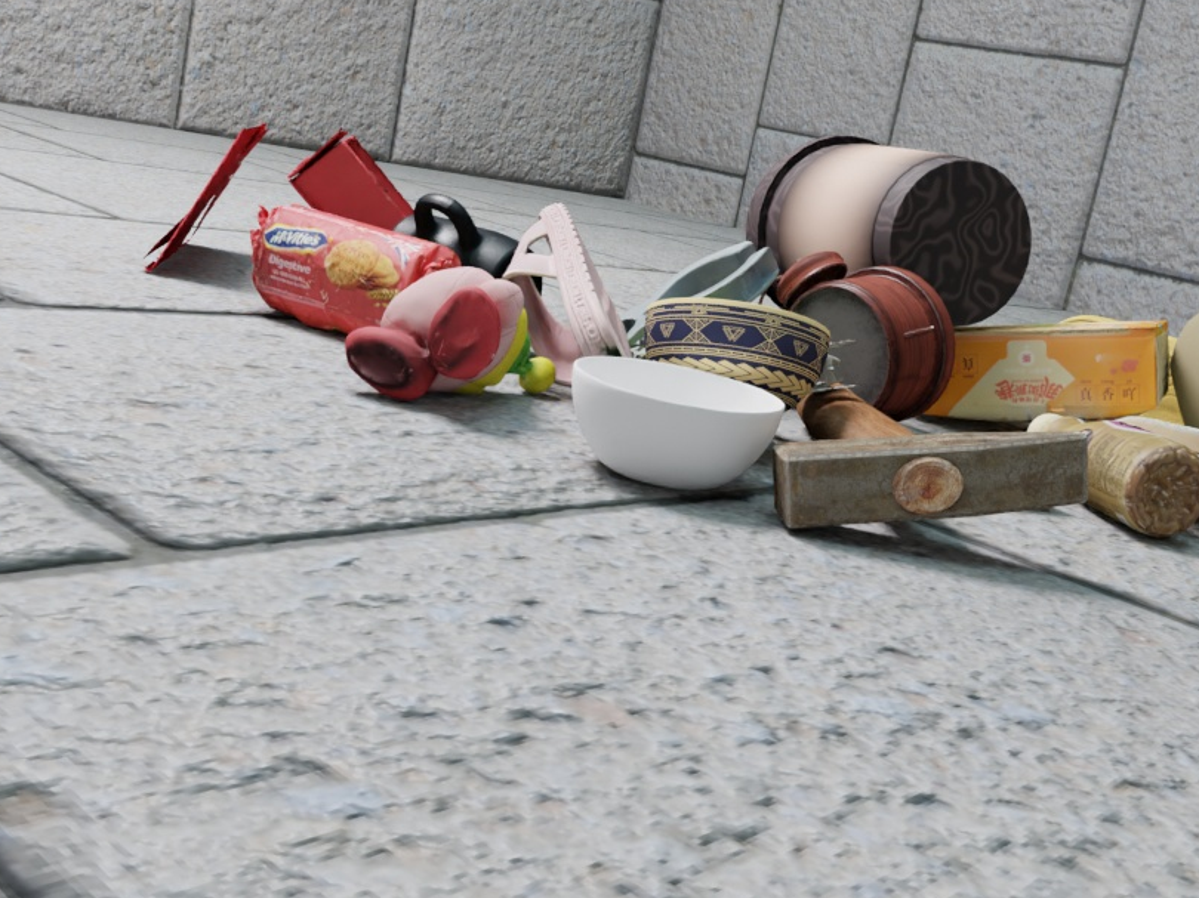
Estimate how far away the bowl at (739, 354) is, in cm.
81.9
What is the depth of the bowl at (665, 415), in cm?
72.2
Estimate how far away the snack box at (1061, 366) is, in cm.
111.0
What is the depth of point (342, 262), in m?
0.893
